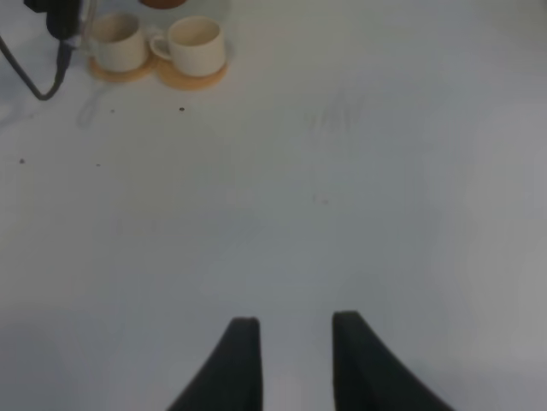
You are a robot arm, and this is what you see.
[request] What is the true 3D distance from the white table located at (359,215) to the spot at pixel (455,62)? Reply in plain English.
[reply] It's about 9.1 inches.
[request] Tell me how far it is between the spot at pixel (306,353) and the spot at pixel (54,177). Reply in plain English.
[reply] roughly 10.6 inches
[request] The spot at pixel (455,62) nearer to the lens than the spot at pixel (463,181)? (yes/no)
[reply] no
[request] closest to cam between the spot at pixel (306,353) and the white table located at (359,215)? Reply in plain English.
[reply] The spot at pixel (306,353) is the nearer one.
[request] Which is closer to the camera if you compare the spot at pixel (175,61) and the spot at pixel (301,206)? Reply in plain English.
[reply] The spot at pixel (301,206) sits closer.
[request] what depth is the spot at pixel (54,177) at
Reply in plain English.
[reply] Somewhere near 17.9 inches.
